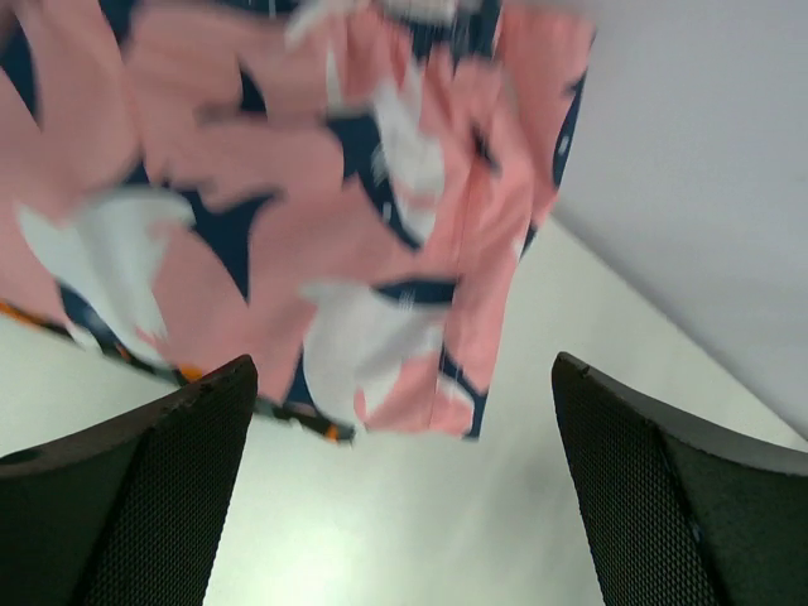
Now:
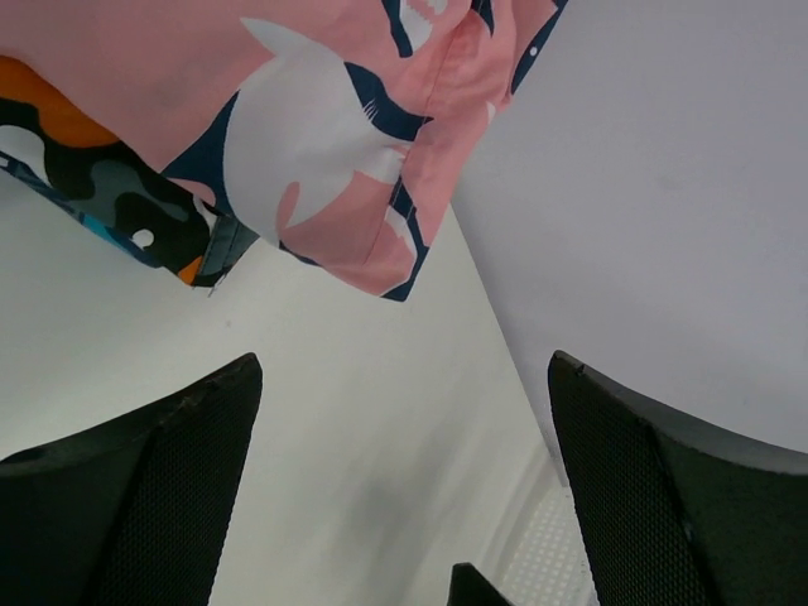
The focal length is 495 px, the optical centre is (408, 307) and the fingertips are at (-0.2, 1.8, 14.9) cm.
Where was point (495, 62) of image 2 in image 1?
[515, 191]
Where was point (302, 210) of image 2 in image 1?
[371, 403]
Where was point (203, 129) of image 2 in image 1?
[293, 375]
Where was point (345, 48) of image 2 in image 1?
[368, 274]
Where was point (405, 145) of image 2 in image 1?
[442, 317]
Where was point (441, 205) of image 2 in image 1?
[489, 350]
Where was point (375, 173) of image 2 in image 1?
[421, 351]
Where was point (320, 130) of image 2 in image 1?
[367, 342]
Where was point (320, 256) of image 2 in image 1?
[397, 432]
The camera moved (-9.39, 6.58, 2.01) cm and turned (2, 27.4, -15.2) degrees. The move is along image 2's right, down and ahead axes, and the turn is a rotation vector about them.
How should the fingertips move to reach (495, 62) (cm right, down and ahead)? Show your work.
In image 1: (515, 191)
Lens distortion: small
Without the rotation = (515, 191) rotated by (-2, -27.4, 15.2) degrees = (301, 209)
Disparity in x = 301 - 495 = -194 px
Pixels from centre = 301 - 408 = -107 px
Depth = (focal length * move right - pixels from centre * move ahead) / disparity = (495 * (-9.39) - (-107) * 2.01) / (-194) = (-4648.05 - (-215.07)) / (-194) = -4432.98 / (-194) = 22.9 cm
Right of the camera = (x - centre x) * depth / focal length = (495 - 408) * 22.9 / 495 = 4.0 cm
Down from the camera = (y - centre y) * depth / focal length = (62 - 307) * 22.9 / 495 = -11.3 cm
Offset = (right, down, depth) - fingertips = (4.0, -11.3, 22.9) - (-0.2, 1.8, 14.9) = (4.2, -13.1, 8.0) cm
Between the fingers? no
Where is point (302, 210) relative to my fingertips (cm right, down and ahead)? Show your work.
In image 1: (371, 403)
Lens distortion: small
Without the rotation = (371, 403) rotated by (-2, -27.4, 15.2) degrees = (70, 389)
Disparity in x = 70 - 302 = -232 px
Pixels from centre = 70 - 408 = -338 px
Depth = (focal length * move right - pixels from centre * move ahead) / disparity = (495 * (-9.39) - (-338) * 2.01) / (-232) = (-4648.05 - (-679.38)) / (-232) = -3968.67 / (-232) = 17.1 cm
Right of the camera = (x - centre x) * depth / focal length = (302 - 408) * 17.1 / 495 = -3.7 cm
Down from the camera = (y - centre y) * depth / focal length = (210 - 307) * 17.1 / 495 = -3.4 cm
Offset = (right, down, depth) - fingertips = (-3.7, -3.4, 17.1) - (-0.2, 1.8, 14.9) = (-3.5, -5.2, 2.2) cm
Between the fingers? no
